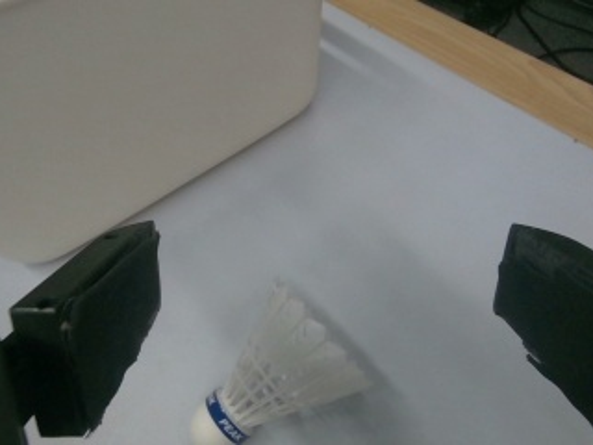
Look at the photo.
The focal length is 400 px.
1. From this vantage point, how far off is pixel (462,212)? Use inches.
10.2 inches
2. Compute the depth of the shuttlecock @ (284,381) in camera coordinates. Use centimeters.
16.6 centimeters
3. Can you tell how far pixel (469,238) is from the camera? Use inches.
9.8 inches
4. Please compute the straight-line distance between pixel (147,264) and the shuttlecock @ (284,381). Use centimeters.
10.4 centimeters
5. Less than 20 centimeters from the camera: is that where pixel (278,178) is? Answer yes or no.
No
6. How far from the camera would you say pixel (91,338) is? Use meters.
0.064 meters
